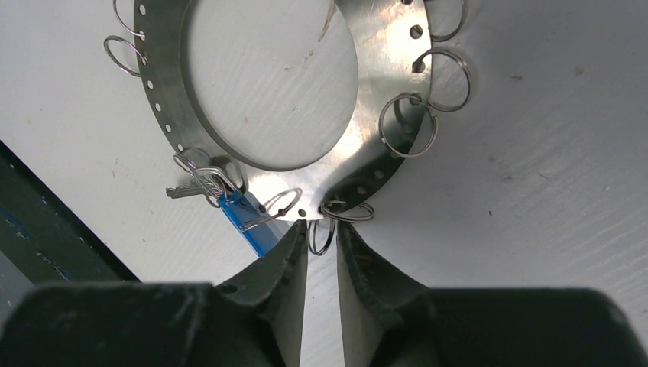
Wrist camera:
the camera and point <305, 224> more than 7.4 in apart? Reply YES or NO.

NO.

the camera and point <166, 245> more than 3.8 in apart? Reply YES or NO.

YES.

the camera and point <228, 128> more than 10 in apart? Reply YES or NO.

NO.

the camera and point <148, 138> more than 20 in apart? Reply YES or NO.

NO.

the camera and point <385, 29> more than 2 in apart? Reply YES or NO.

YES.

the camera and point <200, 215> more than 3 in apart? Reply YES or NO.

YES.

